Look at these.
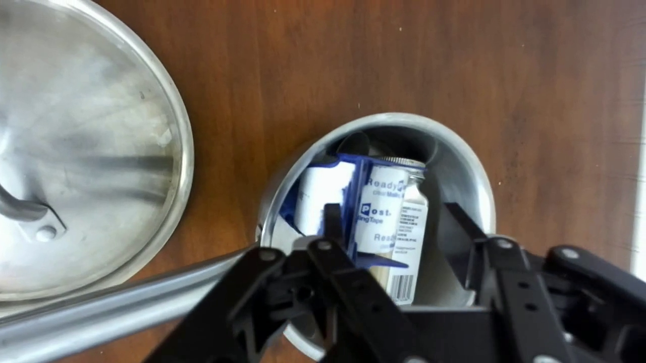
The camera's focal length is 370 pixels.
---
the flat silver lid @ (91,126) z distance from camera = 0.221 metres.
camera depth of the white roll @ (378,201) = 0.195 metres.
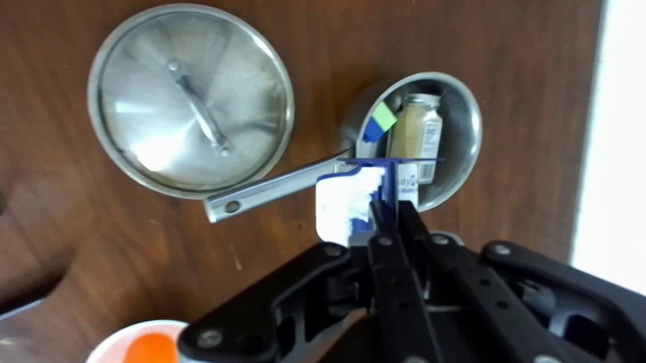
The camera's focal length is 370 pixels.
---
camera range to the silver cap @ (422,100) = 0.362 metres.
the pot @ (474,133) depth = 0.385 metres.
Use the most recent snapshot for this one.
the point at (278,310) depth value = 0.094 metres.
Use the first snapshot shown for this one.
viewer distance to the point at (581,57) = 0.360 metres.
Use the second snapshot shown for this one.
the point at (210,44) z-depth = 0.359 metres.
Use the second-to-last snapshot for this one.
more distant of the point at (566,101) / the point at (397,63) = The point at (566,101).
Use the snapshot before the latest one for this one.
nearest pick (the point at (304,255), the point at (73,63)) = The point at (304,255).
